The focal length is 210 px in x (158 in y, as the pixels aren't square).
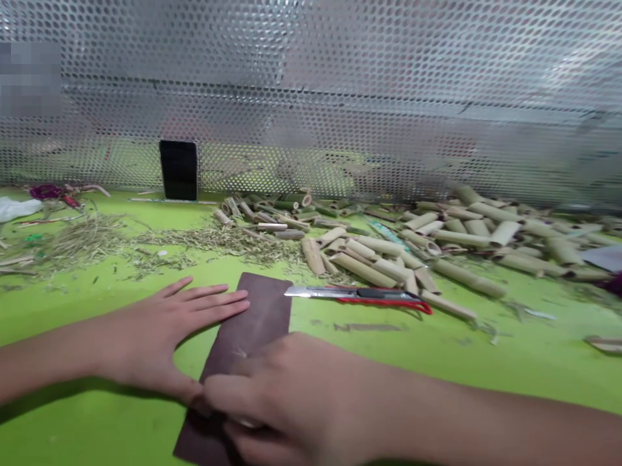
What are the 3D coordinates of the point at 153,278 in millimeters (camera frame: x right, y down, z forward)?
(-212, 87, 236)

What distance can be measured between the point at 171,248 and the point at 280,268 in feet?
0.61

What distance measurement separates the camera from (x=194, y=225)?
35.7 centimetres

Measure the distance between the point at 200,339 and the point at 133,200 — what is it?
1.314ft

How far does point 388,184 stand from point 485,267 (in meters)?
0.31

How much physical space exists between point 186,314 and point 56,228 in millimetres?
324

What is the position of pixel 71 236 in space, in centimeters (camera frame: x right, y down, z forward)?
(-37.7, 0.8, 22.6)

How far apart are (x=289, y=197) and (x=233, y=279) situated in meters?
0.30

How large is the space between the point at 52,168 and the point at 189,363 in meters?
0.93

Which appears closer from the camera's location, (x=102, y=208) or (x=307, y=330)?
(x=307, y=330)

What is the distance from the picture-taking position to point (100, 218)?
0.920 ft

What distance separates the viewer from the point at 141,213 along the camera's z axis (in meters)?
0.34

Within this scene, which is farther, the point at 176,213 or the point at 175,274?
the point at 176,213

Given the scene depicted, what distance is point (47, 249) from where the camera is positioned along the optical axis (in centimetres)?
19.7

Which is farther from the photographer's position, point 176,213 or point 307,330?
point 176,213

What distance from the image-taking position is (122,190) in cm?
38.1

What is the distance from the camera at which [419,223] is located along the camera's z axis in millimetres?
534

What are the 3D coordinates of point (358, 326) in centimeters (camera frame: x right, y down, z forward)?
(5.2, 15.2, 29.3)

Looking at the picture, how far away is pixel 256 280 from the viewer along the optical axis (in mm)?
295

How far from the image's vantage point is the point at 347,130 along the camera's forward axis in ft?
1.67

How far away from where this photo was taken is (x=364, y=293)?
32.5 cm
